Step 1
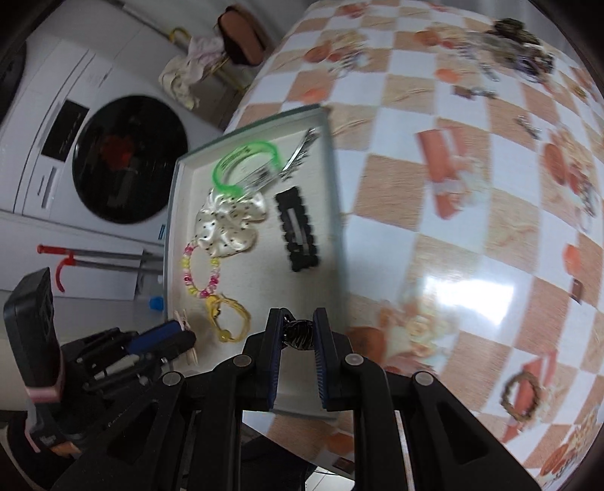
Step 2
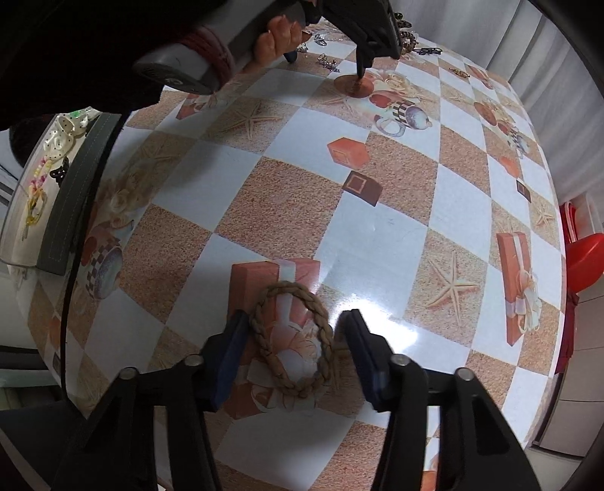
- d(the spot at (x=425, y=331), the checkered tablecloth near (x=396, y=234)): 64 mm
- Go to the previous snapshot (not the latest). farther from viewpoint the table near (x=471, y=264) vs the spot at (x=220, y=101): the spot at (x=220, y=101)
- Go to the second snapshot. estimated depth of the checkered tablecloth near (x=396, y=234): 139 mm
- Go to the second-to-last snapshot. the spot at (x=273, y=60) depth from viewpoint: 278 mm
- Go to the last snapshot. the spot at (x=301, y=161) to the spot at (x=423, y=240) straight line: 100 mm
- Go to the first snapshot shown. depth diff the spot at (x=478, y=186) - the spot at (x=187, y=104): -520 mm
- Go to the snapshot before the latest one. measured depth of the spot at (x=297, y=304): 210 mm
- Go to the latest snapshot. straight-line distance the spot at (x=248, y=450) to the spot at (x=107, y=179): 247 mm
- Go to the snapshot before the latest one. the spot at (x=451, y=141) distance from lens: 167 mm
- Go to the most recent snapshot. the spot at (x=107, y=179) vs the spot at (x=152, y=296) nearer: the spot at (x=152, y=296)
